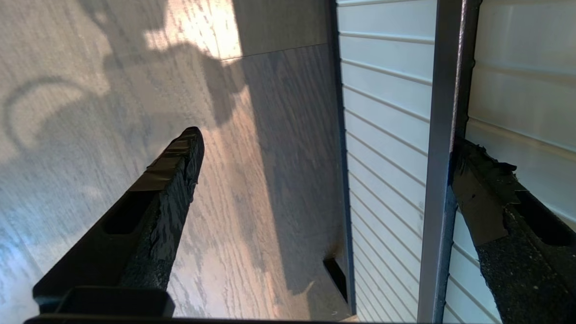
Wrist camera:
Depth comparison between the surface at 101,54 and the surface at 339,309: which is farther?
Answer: the surface at 339,309
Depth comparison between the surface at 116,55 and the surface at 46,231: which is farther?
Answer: the surface at 46,231
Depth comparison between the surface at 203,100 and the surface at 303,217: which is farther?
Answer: the surface at 303,217
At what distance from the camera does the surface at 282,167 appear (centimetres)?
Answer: about 41.2 centimeters
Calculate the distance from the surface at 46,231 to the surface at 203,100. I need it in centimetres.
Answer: about 23.3 centimeters
